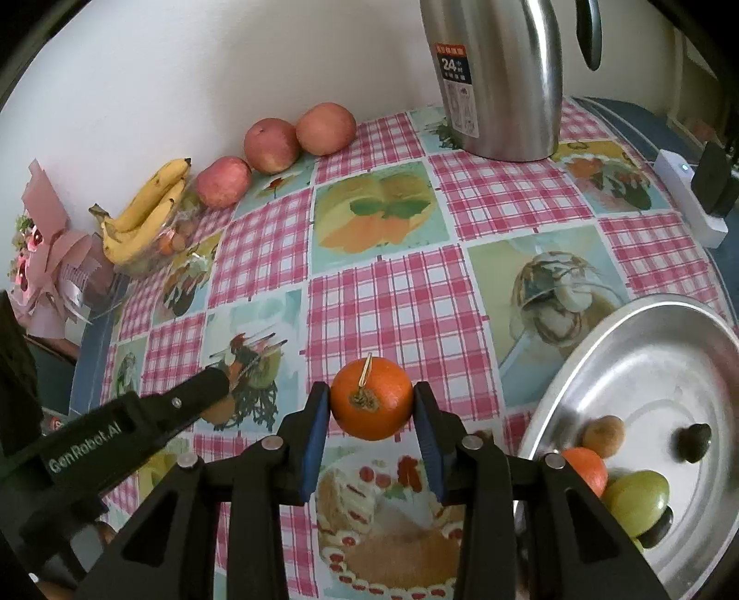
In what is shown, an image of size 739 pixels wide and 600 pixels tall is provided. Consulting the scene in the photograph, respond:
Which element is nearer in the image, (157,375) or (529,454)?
(529,454)

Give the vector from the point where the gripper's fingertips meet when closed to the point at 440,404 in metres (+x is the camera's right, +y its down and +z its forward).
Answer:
(0.041, 0.014, 0.027)

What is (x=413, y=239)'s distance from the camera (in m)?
0.21

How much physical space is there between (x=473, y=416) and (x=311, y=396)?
0.316 feet

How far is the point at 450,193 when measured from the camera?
0.22m

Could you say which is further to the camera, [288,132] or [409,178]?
[288,132]

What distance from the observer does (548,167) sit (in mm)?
199

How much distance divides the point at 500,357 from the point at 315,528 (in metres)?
0.16

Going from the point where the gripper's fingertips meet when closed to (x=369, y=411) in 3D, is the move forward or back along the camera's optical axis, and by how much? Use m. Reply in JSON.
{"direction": "back", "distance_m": 0.026}

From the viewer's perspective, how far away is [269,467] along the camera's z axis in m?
0.07

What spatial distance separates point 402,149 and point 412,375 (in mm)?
239

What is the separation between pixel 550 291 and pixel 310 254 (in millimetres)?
191

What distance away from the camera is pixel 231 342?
230 millimetres

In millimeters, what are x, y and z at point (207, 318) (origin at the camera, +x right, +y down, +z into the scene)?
(-163, 1, 254)

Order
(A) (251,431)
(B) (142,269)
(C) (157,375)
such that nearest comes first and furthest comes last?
(A) (251,431) → (C) (157,375) → (B) (142,269)

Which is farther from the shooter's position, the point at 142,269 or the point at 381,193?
the point at 142,269

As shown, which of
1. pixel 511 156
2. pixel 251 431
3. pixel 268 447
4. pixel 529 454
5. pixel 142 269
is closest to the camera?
pixel 268 447

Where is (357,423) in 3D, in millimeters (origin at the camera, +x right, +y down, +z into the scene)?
(-4, 41, 105)

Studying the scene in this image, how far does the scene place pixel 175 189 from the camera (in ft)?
1.02

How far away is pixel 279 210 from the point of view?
0.921ft

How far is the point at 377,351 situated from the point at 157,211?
0.37 meters

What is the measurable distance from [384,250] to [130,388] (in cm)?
35.8

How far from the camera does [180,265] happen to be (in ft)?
1.05

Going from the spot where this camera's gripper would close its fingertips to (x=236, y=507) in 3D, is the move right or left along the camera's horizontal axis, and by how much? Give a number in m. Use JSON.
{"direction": "left", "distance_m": 0.032}

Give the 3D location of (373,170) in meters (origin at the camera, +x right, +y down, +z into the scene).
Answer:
(0.006, -0.151, 0.262)

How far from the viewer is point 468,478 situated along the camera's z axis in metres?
0.07

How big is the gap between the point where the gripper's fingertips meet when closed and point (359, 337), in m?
0.07
